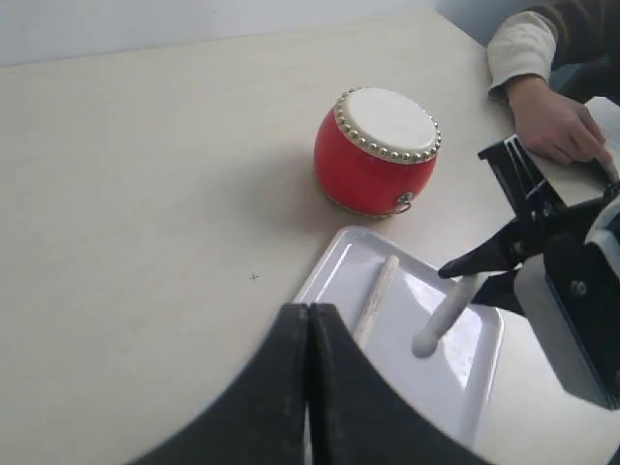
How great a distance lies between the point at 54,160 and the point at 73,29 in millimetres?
189

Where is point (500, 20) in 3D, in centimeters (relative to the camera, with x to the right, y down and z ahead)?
(45.5, -45.0, 114.0)

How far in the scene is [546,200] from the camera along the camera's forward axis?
31.3 centimetres

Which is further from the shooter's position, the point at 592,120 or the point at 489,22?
the point at 489,22

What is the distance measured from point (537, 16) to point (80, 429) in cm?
93.7

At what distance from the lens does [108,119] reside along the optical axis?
546 millimetres

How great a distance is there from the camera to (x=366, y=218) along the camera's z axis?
0.550 metres

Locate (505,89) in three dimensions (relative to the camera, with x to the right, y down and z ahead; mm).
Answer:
(332, -204, 809)

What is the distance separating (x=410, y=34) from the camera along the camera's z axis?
2.971 ft

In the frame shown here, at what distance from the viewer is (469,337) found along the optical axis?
476 mm

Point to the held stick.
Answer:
(448, 312)

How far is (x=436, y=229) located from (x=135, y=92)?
401mm

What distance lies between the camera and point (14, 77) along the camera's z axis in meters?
0.549

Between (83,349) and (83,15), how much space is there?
0.403m

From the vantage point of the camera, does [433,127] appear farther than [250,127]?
No

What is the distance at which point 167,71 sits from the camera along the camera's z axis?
0.634 metres

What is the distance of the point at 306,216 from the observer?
0.526 metres

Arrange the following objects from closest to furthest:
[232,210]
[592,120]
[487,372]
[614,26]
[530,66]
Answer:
[487,372], [232,210], [592,120], [530,66], [614,26]
